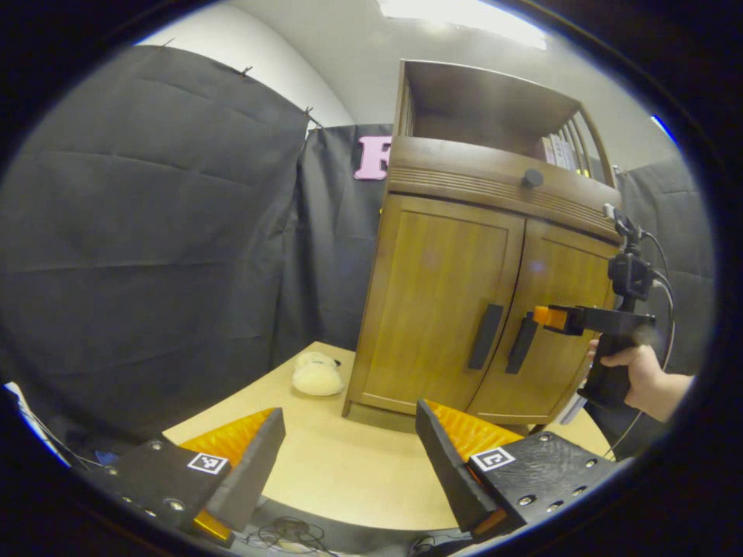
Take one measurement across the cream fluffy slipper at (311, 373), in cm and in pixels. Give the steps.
True size ≈ 13.2 cm
Opposite edges: (292, 373), (340, 373)
Size in the image = 340 − 292 = 48 px
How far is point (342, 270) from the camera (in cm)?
129.2
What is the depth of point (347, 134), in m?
1.326
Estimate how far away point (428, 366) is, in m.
0.438
